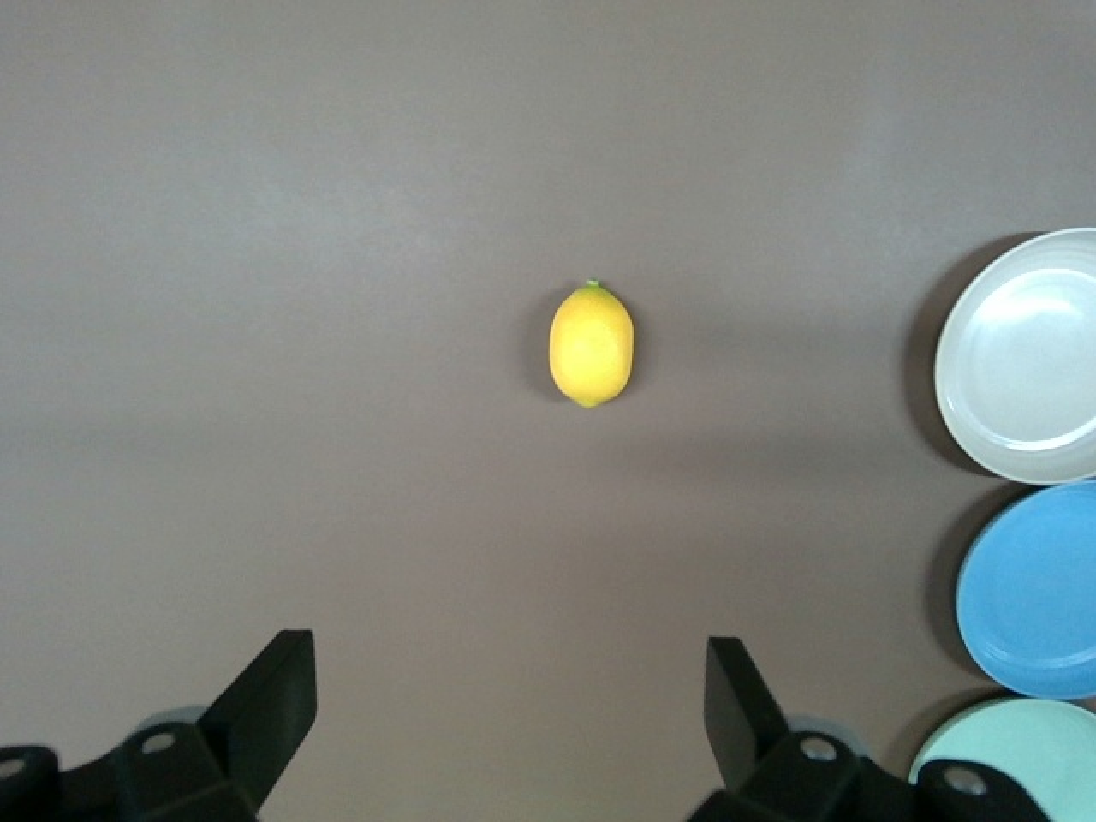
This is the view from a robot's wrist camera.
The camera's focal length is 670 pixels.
How wide is the yellow lemon, for grasping purposes? [millimetres]
Answer: approx. 62 mm
how long is the yellow lemon actually, not in the image
[millimetres]
Answer: approx. 94 mm
What's the distance between the beige plate located at (1024, 353) and the yellow lemon located at (591, 345)? [millimetres]
Answer: approx. 351 mm
I'm trying to figure out if the yellow lemon or the blue plate located at (1036, 591) is closer to the camera. Which?
Answer: the yellow lemon
